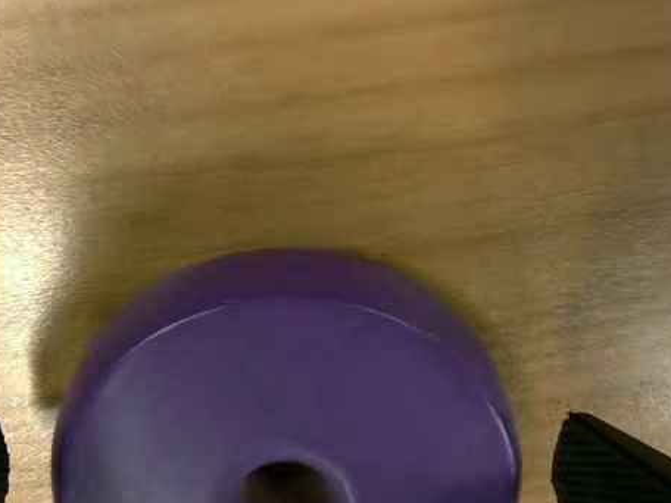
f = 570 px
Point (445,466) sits 9.2 centimeters from the camera.
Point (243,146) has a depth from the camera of 9.3 centimeters.
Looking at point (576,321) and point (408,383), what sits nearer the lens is point (408,383).
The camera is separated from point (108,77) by 8.8 centimeters.
